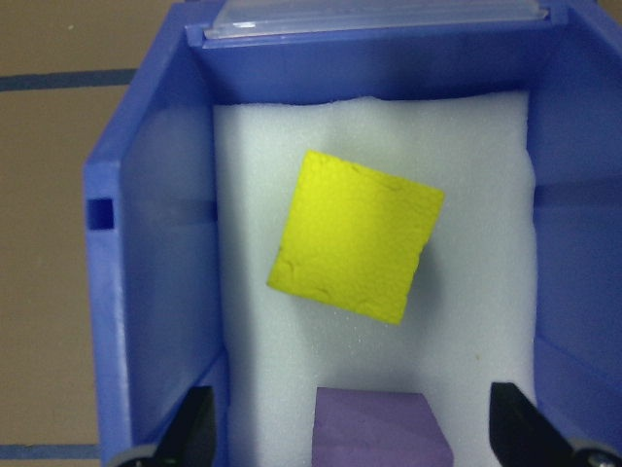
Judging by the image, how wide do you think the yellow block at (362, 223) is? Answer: ~0.055 m
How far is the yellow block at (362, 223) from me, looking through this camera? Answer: ~0.183 m
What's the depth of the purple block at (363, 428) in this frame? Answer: ~0.206 m
